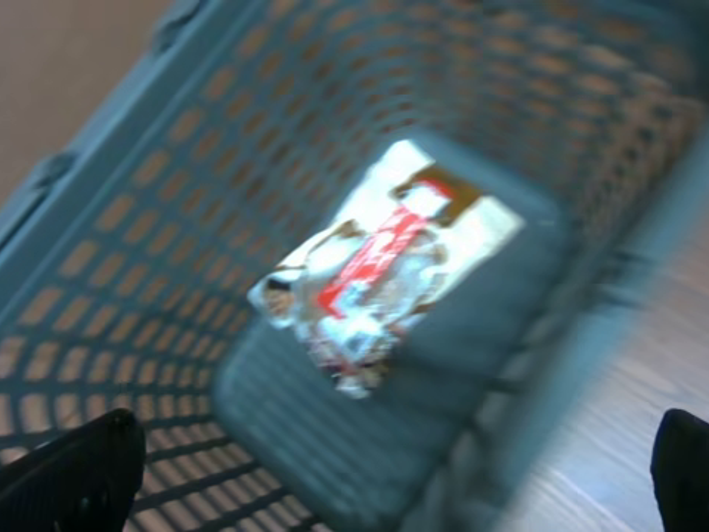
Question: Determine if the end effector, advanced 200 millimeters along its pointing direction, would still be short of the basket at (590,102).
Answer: Yes.

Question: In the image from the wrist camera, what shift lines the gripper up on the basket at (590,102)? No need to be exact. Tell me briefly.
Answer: About 137 millimeters to the right and 29 millimeters up.

